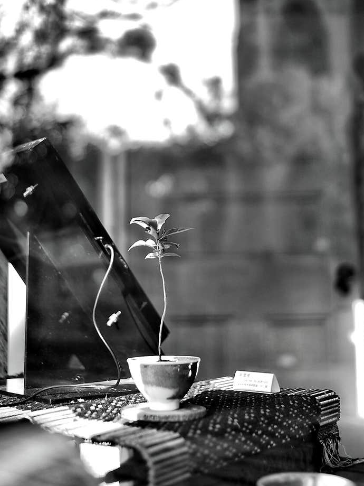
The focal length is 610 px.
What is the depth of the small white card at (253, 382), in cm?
127.4
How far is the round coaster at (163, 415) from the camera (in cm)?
101.1
